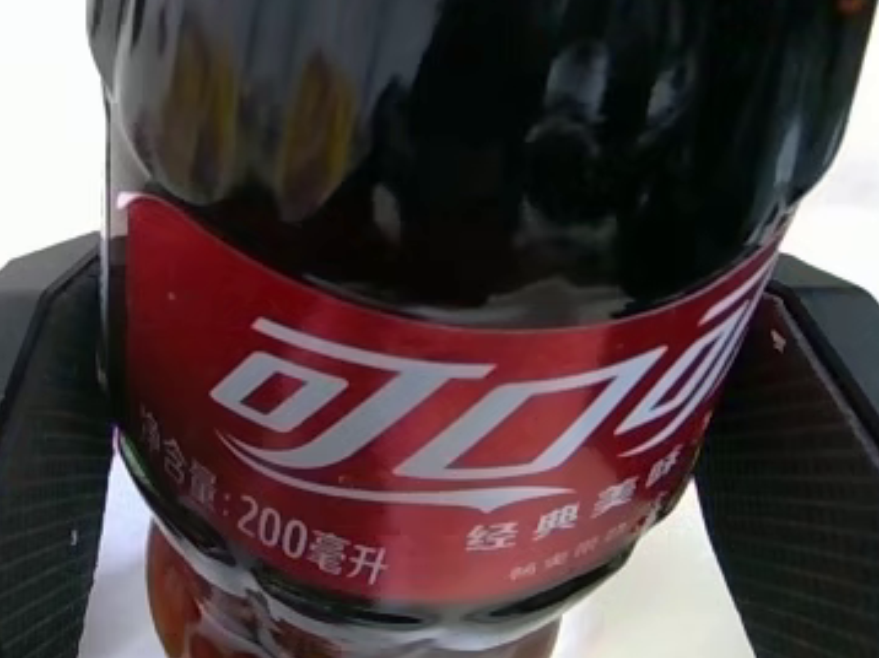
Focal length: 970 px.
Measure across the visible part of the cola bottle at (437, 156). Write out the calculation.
Physical span ~ 4.6 cm
Edge pixels: (108, 111), (794, 206)
Apparent span = sqrt((794 - 108)**2 + (206 - 111)**2) = 693 px
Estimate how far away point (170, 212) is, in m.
0.06
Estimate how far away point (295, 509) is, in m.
0.07
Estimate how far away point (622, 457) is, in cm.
6.6
